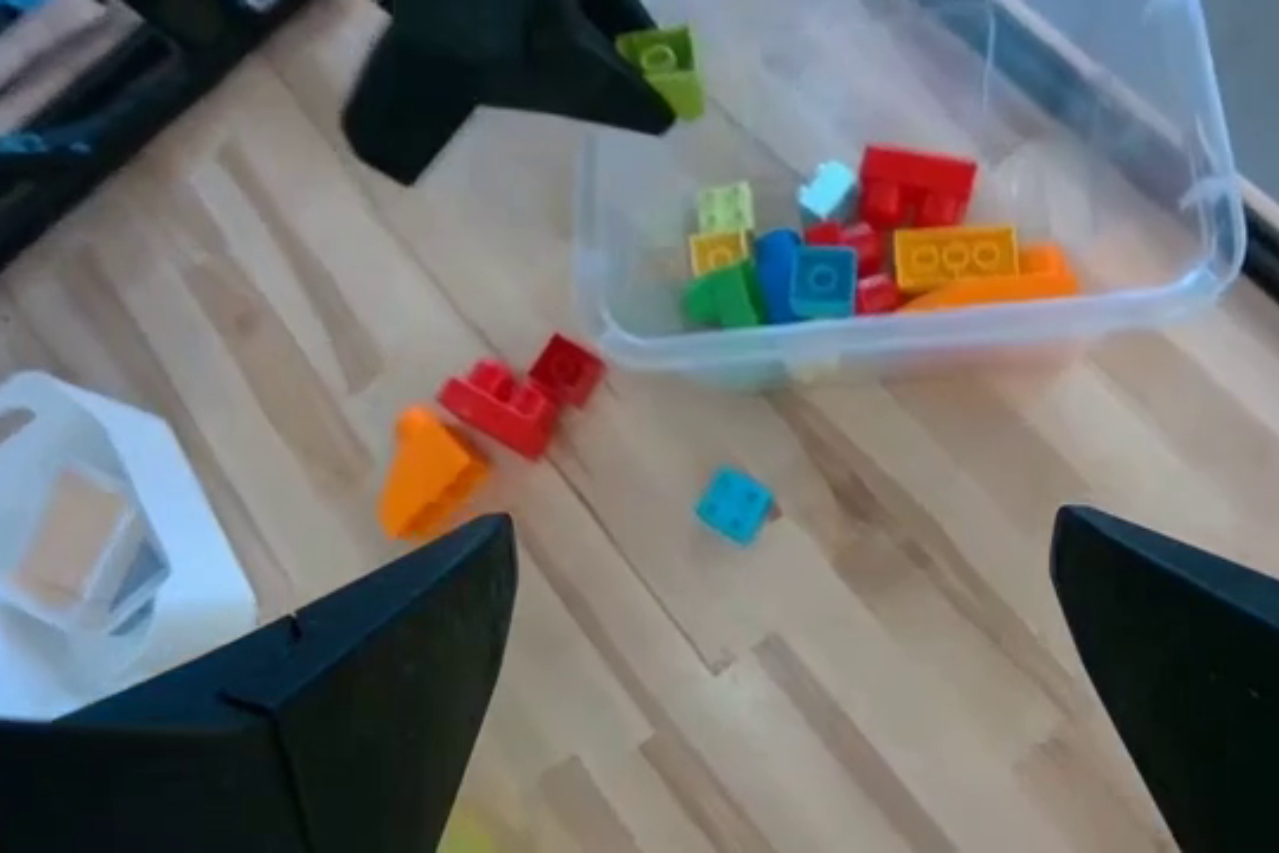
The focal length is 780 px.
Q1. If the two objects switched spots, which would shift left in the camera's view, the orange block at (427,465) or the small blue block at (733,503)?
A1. the small blue block

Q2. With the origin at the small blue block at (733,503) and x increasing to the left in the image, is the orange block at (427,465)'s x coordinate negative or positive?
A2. positive

